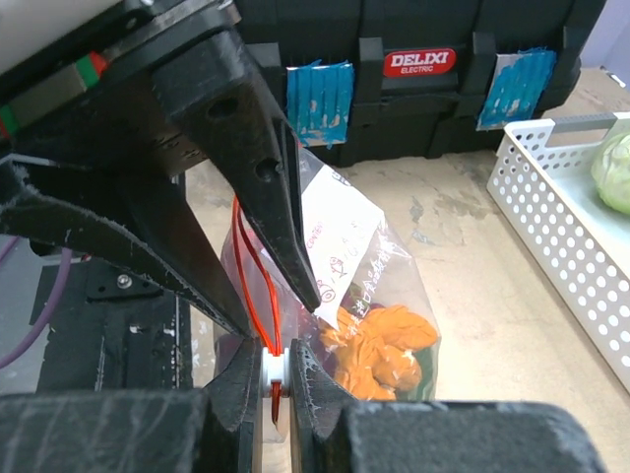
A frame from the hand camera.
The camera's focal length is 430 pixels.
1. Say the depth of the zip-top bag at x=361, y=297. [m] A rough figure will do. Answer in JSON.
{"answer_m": 0.24}
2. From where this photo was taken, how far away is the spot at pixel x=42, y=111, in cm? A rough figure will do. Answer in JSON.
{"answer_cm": 9}
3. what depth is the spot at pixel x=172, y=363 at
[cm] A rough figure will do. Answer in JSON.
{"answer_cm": 36}
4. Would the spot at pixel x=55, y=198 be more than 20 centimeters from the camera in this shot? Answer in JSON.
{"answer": false}
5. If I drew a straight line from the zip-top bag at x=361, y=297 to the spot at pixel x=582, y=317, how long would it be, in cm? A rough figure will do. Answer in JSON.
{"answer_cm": 28}
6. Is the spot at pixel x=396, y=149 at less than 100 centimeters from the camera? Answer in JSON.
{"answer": true}
